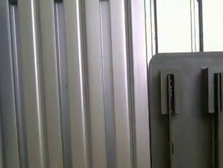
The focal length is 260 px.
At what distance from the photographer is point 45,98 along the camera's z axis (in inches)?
9.82

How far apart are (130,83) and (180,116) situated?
5.3 centimetres

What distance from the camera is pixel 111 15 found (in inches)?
9.56

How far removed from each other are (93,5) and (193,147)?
15.3 centimetres

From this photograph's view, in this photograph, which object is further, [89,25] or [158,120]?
[89,25]

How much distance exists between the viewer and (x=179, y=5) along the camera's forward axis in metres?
0.232

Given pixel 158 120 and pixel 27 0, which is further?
pixel 27 0

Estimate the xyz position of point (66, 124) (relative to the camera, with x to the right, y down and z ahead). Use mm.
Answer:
(-40, 37, 246)

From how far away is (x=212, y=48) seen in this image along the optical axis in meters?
0.224

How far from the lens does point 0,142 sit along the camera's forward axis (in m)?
0.253

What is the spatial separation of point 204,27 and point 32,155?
0.629 feet

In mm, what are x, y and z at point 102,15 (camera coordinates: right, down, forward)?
(-7, -61, 247)

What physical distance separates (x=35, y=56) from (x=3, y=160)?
0.330 feet

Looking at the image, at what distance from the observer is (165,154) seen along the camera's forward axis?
0.222m

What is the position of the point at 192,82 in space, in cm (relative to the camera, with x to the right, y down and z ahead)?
(6.8, -0.2, 21.8)

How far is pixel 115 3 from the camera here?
24.3cm

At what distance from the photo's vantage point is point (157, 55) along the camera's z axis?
0.227 metres

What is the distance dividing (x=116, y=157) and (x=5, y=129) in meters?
0.105

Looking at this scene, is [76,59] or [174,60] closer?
[174,60]

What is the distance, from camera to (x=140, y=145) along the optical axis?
0.231 meters
